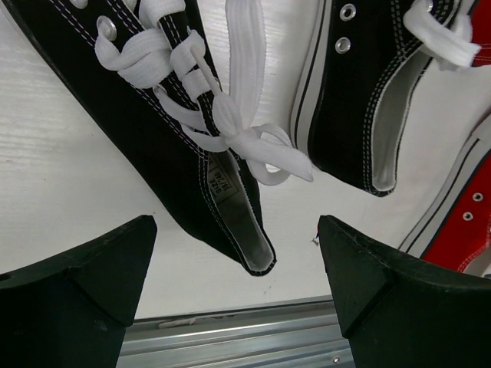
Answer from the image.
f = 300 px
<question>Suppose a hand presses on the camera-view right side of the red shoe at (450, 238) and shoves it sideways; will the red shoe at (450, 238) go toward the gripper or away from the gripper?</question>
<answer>Toward the gripper.</answer>
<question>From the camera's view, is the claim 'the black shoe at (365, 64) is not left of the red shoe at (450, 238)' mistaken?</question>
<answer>Yes.</answer>
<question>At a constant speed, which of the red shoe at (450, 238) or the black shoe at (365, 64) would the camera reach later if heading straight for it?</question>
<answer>The red shoe.</answer>
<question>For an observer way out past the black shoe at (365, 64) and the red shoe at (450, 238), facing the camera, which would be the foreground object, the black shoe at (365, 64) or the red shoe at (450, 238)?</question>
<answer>The red shoe.</answer>
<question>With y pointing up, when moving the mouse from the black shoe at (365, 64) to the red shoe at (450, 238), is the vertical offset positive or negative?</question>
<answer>Negative.</answer>
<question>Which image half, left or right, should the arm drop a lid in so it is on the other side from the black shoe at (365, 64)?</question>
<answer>Left.</answer>
